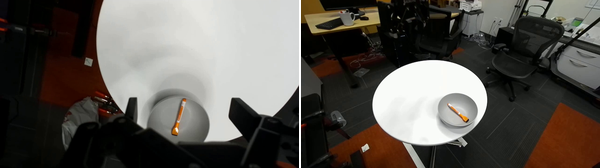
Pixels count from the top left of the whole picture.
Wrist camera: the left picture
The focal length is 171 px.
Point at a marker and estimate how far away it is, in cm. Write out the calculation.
Pixel: (180, 114)
Edges: (174, 135), (183, 98)
Size in pixels = √((183 - 174)² + (135 - 98)²) = 38 px
True size ≈ 11.2 cm
Depth = focal length · true size / size in pixels = 171 · 11.2 / 38 = 50.4 cm
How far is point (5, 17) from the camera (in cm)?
42.4
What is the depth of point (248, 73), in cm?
49.9
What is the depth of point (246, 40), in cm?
47.4
